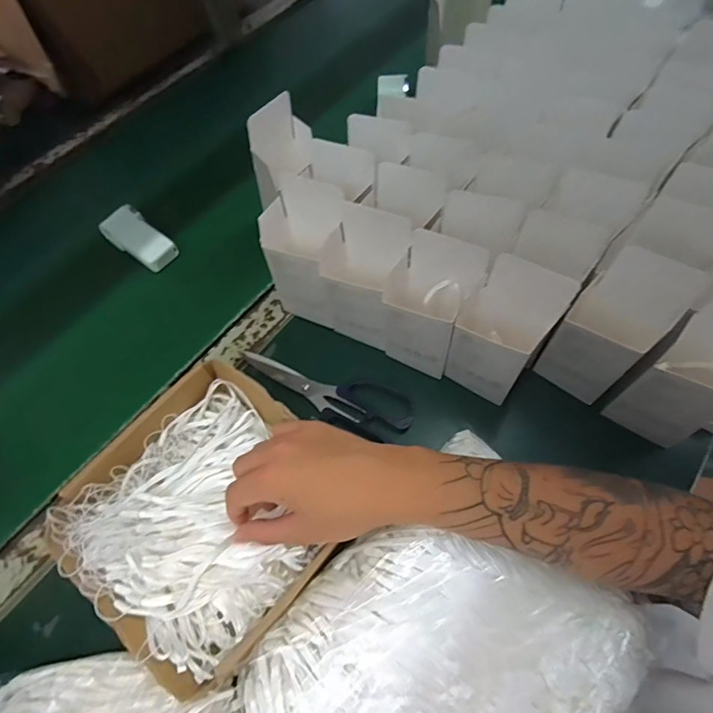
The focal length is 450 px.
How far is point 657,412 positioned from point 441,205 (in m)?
0.25

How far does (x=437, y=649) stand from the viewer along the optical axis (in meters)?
0.30

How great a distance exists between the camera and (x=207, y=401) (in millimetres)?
434

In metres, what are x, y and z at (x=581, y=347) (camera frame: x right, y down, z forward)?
(0.186, -0.008, 0.374)

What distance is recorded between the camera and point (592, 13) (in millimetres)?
454

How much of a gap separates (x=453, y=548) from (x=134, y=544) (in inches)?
9.68

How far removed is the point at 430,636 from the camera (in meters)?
0.30

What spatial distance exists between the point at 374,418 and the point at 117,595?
9.84 inches

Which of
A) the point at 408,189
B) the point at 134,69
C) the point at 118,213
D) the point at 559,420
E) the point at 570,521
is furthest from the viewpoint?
the point at 134,69

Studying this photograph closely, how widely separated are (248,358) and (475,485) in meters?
0.26

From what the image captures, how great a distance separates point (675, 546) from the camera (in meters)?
0.30

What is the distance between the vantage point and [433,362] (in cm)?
42.6

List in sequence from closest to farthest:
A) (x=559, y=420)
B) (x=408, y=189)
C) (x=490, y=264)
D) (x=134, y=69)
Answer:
1. (x=490, y=264)
2. (x=408, y=189)
3. (x=559, y=420)
4. (x=134, y=69)

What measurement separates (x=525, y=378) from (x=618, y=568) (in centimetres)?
19.3

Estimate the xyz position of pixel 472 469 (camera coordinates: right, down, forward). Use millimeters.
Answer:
(84, 81, 324)

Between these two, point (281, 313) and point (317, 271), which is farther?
point (281, 313)

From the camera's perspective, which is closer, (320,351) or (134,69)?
(320,351)

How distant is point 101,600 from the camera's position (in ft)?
1.11

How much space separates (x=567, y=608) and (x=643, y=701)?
0.08 meters

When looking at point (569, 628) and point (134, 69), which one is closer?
point (569, 628)

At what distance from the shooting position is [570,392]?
1.424 ft

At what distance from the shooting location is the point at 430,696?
289 mm

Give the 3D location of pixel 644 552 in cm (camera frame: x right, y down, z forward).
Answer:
(19.2, 13.1, 30.1)
